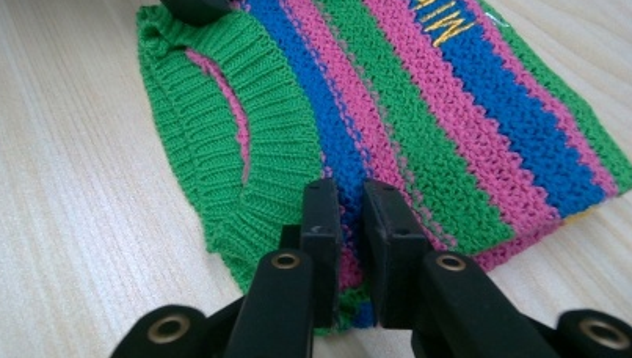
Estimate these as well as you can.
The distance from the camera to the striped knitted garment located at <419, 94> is 3.9in.
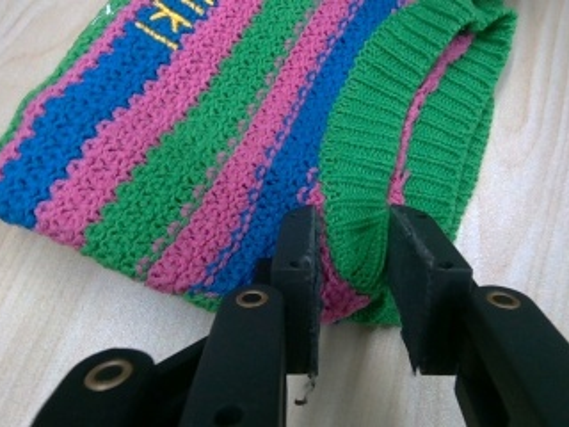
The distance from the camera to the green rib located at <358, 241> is 3.8in.
